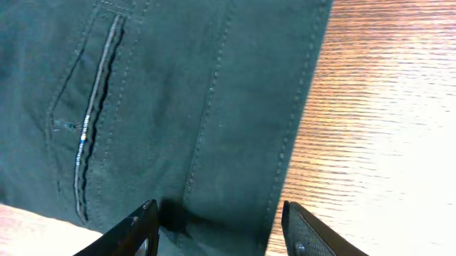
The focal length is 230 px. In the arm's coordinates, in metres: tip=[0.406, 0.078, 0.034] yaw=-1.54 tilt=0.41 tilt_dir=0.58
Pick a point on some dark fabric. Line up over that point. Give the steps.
Dark fabric: at (208, 67)
Where the gripper would land: (225, 211)
Error right in the image ≈ -0.008 m
Error up in the image ≈ 0.058 m
Image right, in the arm's axes = (cos(yaw), sin(yaw)) = (cos(-1.54), sin(-1.54)) = (0.031, -1.000)
Image up, in the arm's axes = (-sin(yaw), cos(yaw)) = (1.000, 0.031)
Move = error right · image right + error up · image up = -0.008 · (0.031, -1.000) + 0.058 · (1.000, 0.031) = (0.058, 0.010) m
Target = tip + move = (0.406, 0.078) + (0.058, 0.010) = (0.464, 0.088) m
Length of the move = √(0.058² + 0.010²) = 0.059 m
Already lined up (within 0.02 m)? 0.059 ≥ 0.02, so no
